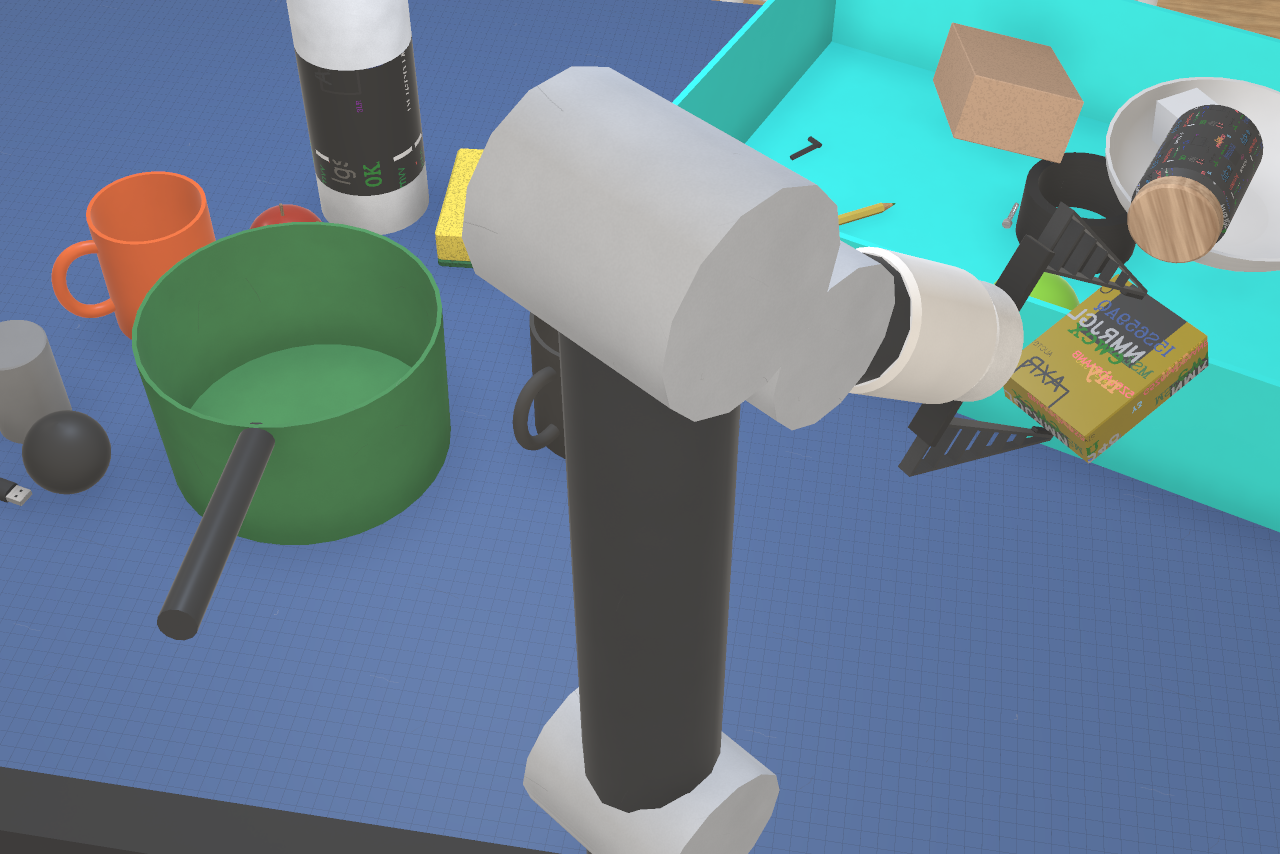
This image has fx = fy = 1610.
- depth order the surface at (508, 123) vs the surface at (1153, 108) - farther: The surface at (1153, 108)
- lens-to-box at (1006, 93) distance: 1244 millimetres
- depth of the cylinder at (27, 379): 1087 millimetres
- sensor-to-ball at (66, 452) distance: 1056 millimetres
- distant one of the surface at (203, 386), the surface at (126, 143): The surface at (126, 143)
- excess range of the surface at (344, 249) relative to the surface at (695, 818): 435 millimetres
